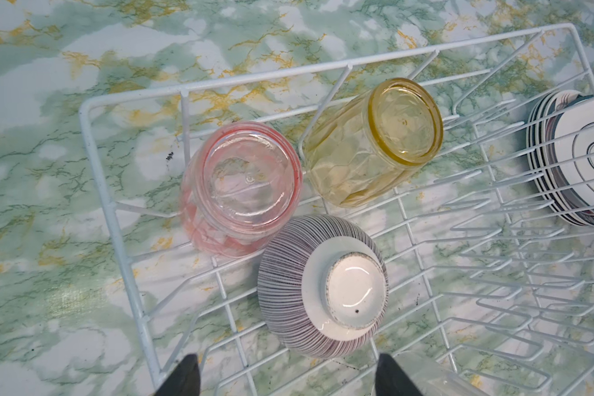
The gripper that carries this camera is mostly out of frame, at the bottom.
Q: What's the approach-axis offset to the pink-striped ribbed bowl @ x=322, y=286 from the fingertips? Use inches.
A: About 3.9 in, forward only.
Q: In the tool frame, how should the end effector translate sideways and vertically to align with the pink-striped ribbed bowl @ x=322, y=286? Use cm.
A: It's 2.7 cm to the right and 5.9 cm down in the gripper's frame.
